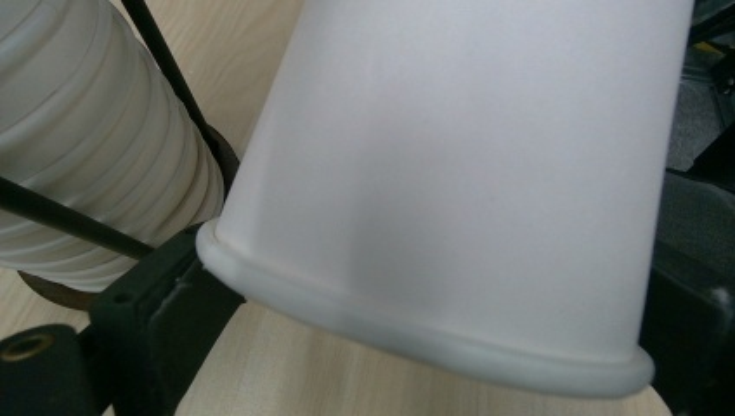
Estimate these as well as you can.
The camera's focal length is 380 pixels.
(1) Compared with the spot at <158, 266>, is the spot at <155, 37> farther from the camera?
Solution: yes
(2) closer to camera: the spot at <54, 132> or the spot at <285, 357>?
Solution: the spot at <54, 132>
(3) the spot at <181, 354> further from lens than the spot at <676, 188>
Solution: no
(4) Can you tell how far the spot at <85, 281> is from the camera?
Solution: 14.6 centimetres
